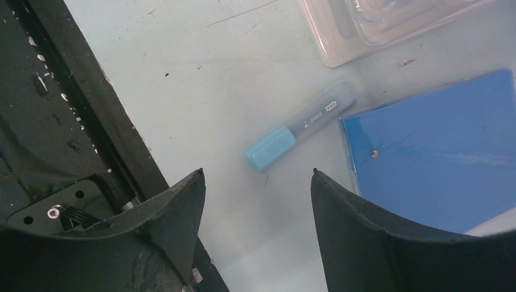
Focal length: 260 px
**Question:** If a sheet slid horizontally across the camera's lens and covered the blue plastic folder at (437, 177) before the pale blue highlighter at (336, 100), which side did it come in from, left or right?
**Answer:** right

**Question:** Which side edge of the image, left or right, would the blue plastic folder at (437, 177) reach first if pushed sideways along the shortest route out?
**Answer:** right

